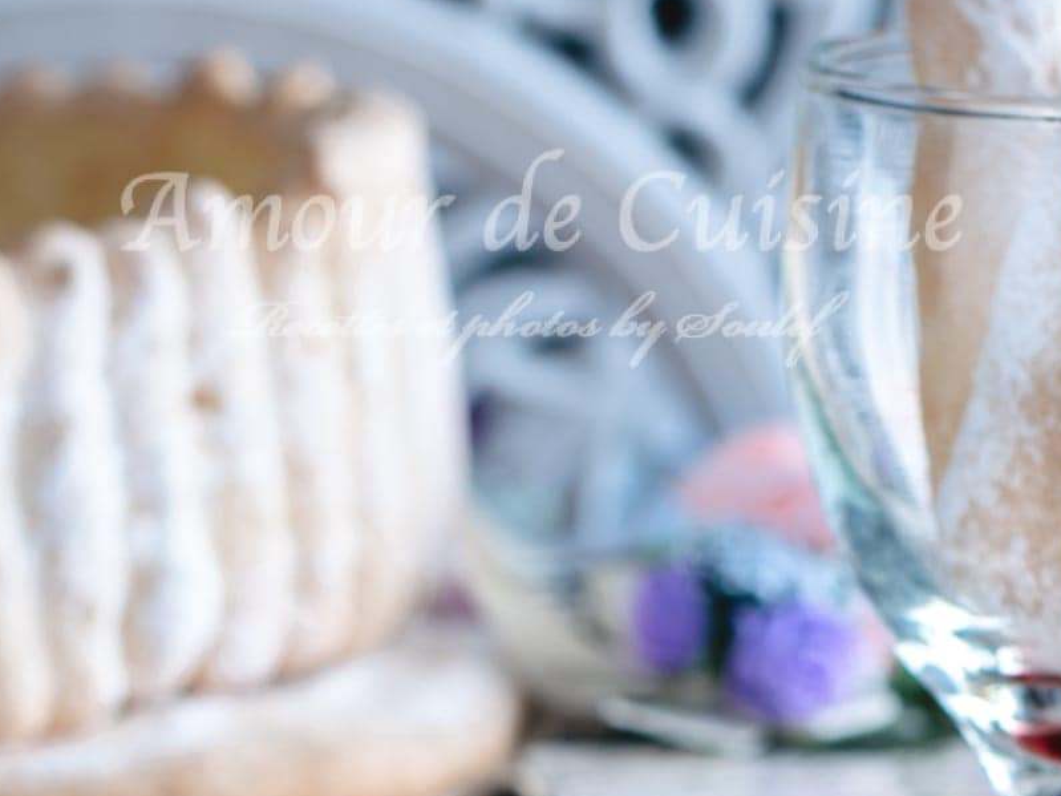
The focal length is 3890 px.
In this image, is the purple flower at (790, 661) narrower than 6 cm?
yes
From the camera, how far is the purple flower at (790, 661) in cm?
77.1 cm
